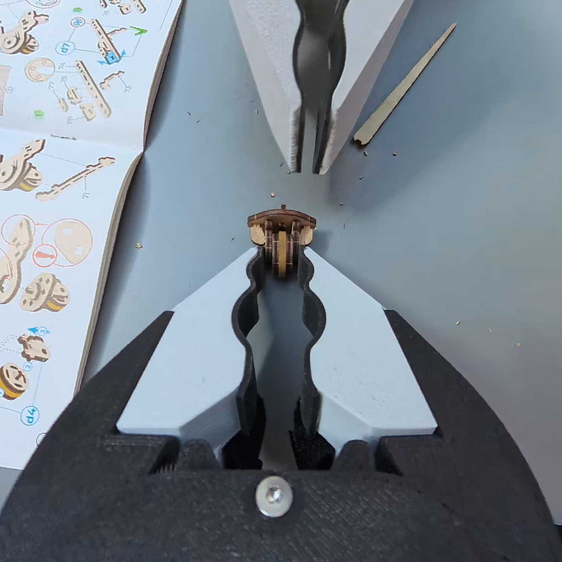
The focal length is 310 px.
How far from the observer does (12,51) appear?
16.6 cm

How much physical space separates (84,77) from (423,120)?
185 millimetres

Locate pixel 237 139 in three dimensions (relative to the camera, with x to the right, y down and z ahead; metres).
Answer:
(-0.023, -0.076, 0.169)

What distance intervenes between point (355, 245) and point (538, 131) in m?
0.13

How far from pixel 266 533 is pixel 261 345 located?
0.10 meters

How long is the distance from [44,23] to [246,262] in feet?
0.61

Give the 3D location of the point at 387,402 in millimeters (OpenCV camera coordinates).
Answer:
(23, 27, 69)

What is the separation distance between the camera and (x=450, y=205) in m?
0.17

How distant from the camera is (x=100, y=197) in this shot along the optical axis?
14.7 centimetres

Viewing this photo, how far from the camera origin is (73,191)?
0.482 feet

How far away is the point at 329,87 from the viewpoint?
116mm

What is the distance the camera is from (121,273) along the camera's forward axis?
0.15m

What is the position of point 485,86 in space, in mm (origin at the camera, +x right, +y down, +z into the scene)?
(120, -114, 182)

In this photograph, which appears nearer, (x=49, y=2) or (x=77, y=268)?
(x=77, y=268)

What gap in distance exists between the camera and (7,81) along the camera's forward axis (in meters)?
0.16

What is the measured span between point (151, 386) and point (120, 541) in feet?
0.10

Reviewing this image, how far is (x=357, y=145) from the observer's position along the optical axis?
0.561 ft

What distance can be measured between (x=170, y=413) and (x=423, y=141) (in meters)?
0.18

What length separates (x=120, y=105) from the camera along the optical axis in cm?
16.2
